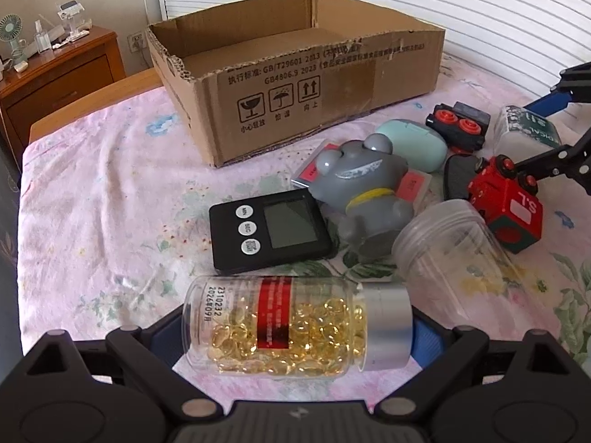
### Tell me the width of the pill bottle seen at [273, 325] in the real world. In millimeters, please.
roughly 40 mm

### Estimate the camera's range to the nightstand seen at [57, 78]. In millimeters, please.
roughly 762 mm

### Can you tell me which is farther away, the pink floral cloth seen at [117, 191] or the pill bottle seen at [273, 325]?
the pink floral cloth

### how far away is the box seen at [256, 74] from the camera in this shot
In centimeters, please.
roughly 20.8 cm

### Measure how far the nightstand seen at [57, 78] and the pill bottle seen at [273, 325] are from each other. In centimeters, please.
roughly 109.0 cm

